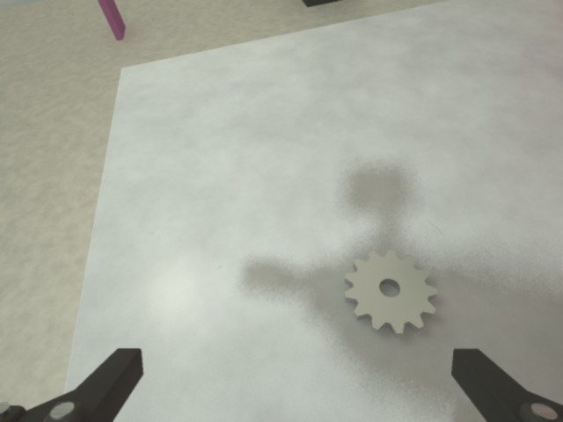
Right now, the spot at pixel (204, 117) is 34 cm from the gripper tips.
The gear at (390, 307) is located 13 cm from the end effector's fingertips.
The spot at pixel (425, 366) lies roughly 13 cm from the fingertips.
